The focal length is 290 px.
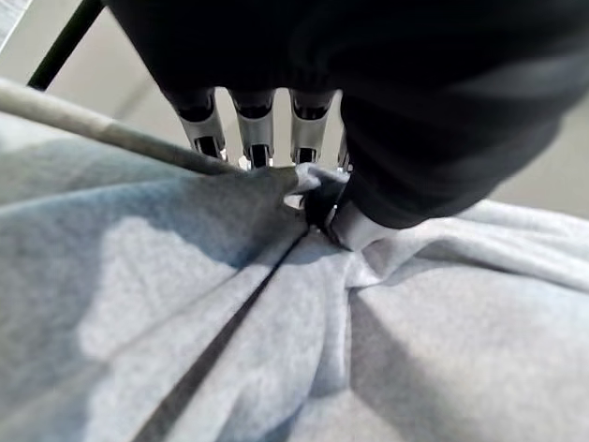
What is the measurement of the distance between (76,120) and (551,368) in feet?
0.571

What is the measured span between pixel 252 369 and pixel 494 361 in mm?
80

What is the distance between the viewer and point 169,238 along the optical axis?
8.6 cm

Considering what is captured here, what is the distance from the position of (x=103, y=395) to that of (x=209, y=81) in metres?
0.082

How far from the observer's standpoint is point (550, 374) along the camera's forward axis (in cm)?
9.1

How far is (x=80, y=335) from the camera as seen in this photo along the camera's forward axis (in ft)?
0.219

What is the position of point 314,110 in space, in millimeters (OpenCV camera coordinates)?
(8, -47, 129)

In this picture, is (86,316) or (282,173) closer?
(86,316)

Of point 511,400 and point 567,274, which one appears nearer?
point 511,400

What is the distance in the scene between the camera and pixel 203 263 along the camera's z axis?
0.091m

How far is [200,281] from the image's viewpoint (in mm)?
88

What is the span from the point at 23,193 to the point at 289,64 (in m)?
0.076

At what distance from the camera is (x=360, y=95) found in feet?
0.220

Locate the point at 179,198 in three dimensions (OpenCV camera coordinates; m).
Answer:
(-0.036, -0.007, 0.092)

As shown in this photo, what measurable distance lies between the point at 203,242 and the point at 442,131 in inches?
2.82

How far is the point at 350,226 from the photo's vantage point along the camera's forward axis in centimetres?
10.6

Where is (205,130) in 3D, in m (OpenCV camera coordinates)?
(-0.040, -0.041, 0.136)

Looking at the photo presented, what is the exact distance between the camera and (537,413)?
8.3cm

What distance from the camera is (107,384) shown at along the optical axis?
0.203ft

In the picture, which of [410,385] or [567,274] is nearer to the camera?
[410,385]
